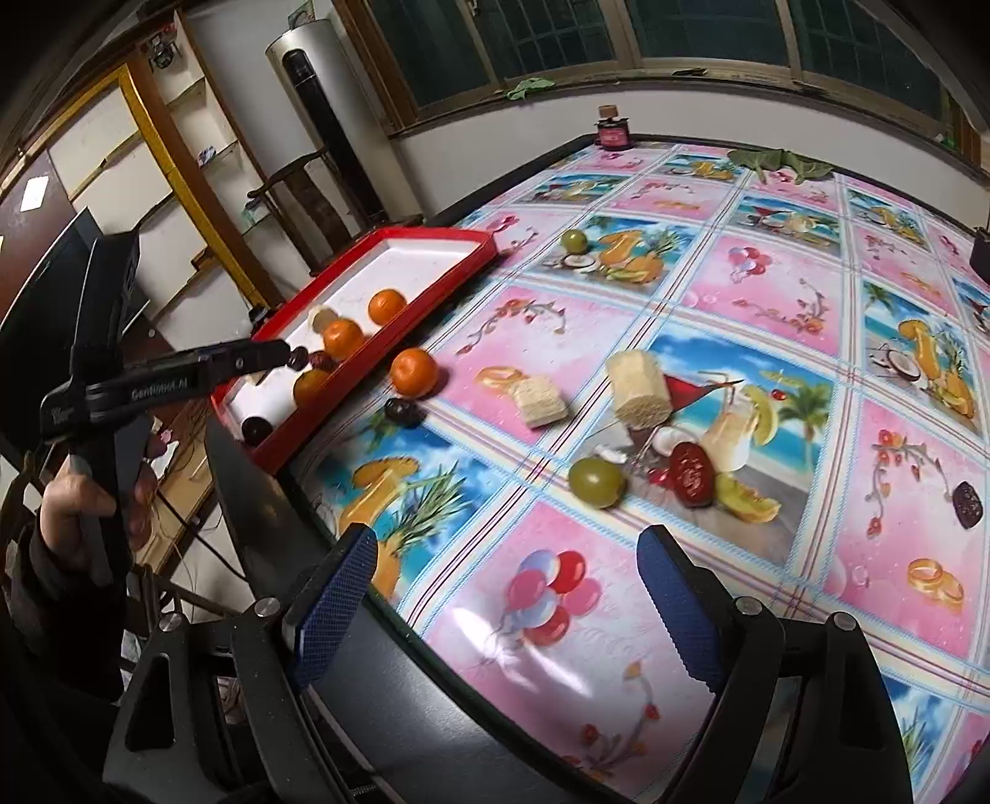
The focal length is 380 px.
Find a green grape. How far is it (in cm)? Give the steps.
Pixel: (596, 483)
Edge pixels: (568, 470), (626, 494)
Apparent span = sqrt((626 - 568)**2 + (494 - 470)**2) = 63 px
Real span ~ 3.0 cm
Depth = focal length * real span / apparent span = 380 * 3.0 / 63 = 18.1 cm
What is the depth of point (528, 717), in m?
0.126
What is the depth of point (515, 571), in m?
0.170
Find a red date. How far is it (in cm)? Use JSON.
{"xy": [690, 474], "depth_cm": 15.6}
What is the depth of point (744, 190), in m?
0.338
